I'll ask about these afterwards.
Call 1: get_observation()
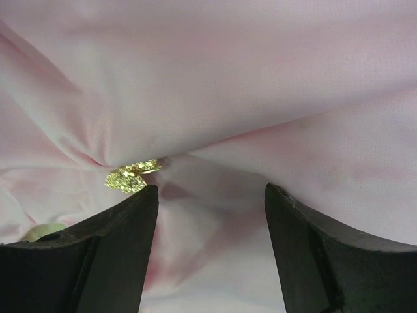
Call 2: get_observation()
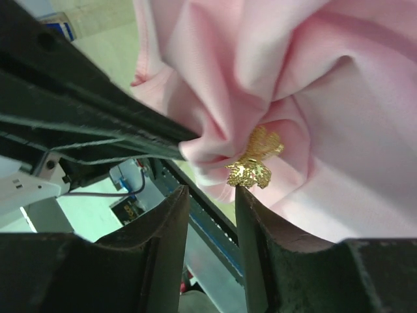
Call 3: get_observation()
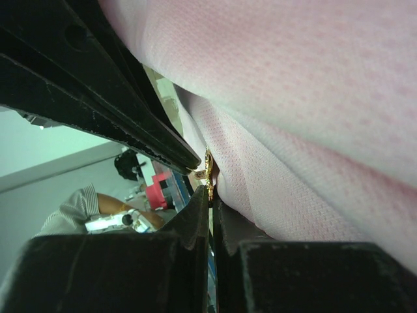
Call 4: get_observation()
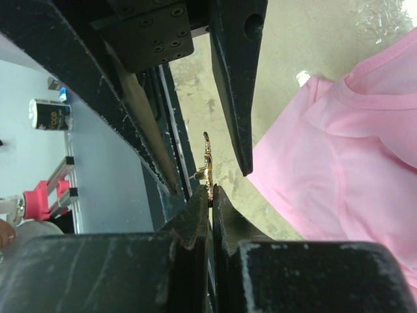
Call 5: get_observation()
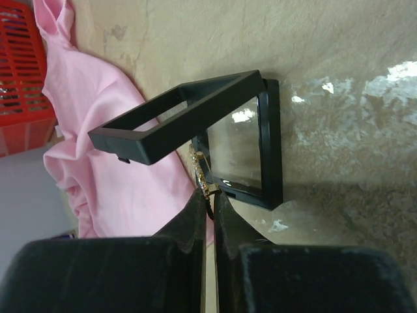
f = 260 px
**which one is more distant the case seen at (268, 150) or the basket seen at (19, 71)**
The basket

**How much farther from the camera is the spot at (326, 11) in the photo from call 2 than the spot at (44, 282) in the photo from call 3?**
71 mm

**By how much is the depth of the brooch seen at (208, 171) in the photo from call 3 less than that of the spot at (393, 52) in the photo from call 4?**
107 mm

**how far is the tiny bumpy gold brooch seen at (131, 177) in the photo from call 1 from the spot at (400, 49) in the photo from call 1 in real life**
149 mm

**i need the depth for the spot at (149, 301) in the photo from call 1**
206 mm

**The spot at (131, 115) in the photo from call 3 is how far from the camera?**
112 mm

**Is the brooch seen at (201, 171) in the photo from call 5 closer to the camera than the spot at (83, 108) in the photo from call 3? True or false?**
False

